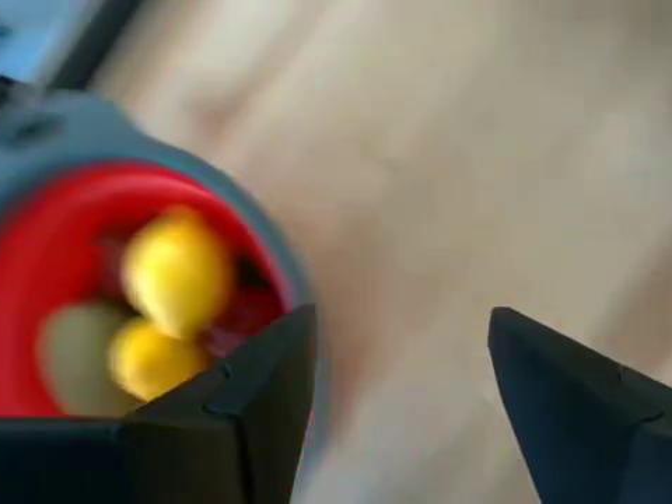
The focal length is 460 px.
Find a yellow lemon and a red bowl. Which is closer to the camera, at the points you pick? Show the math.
Yellow lemon: at (156, 361), depth: about 21.3 cm
Red bowl: at (41, 261), depth: about 23.7 cm
Depths: 21.3 < 23.7
Closer: yellow lemon
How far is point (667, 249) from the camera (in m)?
0.23
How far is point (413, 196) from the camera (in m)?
0.25
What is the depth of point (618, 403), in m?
0.06
